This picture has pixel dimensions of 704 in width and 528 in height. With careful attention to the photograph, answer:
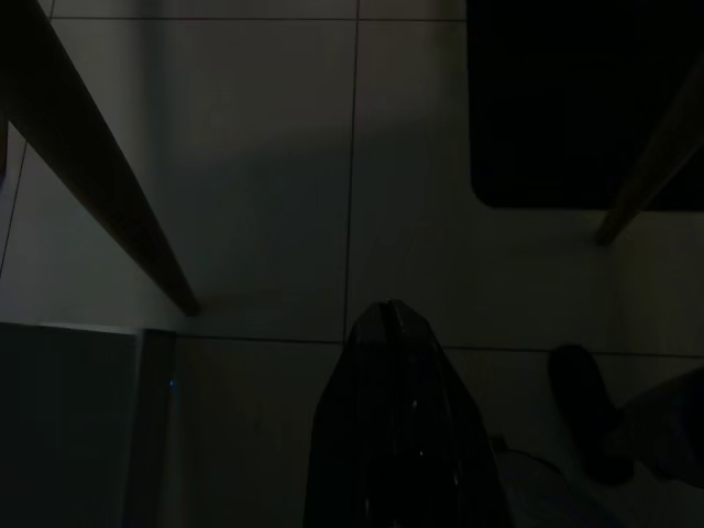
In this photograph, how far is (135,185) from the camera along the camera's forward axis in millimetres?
374

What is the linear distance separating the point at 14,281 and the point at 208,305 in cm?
31.1

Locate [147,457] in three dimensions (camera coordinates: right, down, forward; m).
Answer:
(-0.280, 0.264, 0.596)

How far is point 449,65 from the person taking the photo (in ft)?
2.464

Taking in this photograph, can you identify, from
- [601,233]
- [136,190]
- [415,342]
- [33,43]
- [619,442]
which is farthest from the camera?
[601,233]

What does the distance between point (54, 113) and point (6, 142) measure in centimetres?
63.2

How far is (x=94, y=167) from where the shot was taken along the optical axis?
0.310m

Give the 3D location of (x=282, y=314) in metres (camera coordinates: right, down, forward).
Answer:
(-0.107, 0.076, 0.674)

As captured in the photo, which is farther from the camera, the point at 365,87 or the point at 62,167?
the point at 365,87

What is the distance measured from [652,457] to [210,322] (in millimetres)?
581

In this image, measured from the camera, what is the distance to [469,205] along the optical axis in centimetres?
70.6

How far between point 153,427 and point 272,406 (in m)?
0.166

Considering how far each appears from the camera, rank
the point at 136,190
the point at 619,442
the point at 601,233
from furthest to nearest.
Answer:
the point at 601,233 → the point at 619,442 → the point at 136,190

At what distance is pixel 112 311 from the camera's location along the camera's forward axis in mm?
671

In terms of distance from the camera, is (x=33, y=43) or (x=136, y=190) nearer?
(x=33, y=43)

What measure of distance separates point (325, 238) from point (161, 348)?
0.292 meters

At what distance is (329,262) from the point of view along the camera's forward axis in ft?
2.259

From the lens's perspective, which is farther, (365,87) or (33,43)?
(365,87)

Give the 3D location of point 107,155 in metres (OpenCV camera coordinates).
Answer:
(-0.177, -0.079, 0.315)

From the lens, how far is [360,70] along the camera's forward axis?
749 mm

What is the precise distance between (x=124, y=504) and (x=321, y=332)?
0.336 m

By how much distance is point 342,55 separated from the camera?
75.5 centimetres

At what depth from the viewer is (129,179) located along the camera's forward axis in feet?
1.177
